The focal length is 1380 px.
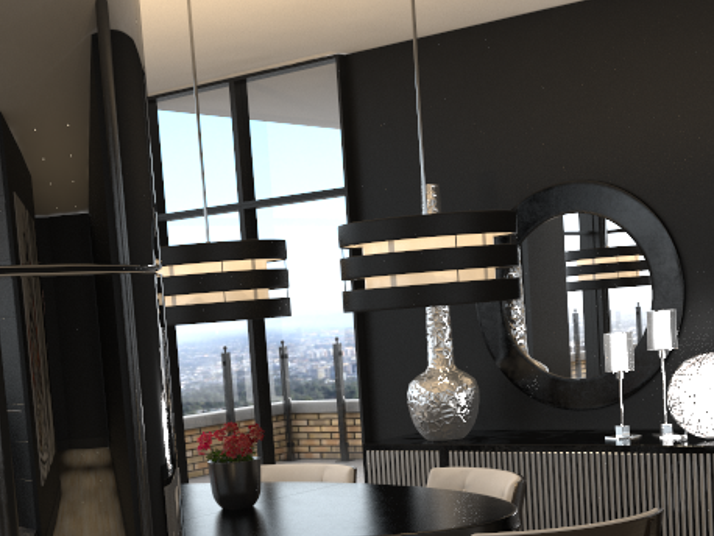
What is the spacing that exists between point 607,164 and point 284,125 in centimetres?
192

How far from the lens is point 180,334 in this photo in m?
8.17

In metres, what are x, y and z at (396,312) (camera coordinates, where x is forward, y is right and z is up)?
(7.26, 0.21, -0.23)

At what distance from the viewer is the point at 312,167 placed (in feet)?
24.8

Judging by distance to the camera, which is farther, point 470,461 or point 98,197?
point 470,461

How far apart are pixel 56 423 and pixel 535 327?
577cm

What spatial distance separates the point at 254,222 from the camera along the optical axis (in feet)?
25.6

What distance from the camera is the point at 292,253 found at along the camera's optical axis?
765cm

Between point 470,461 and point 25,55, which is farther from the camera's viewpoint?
point 470,461

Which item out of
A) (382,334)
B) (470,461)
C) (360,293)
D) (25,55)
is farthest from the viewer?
(382,334)

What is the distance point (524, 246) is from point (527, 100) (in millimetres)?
685

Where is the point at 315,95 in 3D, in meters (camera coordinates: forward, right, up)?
(7.53, -0.23, 0.90)

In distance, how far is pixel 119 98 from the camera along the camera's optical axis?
1.23 m

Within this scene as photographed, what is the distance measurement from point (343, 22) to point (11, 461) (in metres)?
5.72

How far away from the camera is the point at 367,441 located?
24.1 ft

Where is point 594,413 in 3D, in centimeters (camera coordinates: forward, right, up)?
(659, 112, -69)

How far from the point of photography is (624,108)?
21.3 ft

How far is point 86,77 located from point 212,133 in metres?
6.84

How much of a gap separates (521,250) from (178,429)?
2549 mm

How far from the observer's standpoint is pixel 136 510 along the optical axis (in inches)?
46.7

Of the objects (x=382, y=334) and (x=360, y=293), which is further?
(x=382, y=334)

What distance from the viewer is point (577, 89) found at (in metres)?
6.63

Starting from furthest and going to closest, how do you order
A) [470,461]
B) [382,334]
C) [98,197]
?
[382,334]
[470,461]
[98,197]
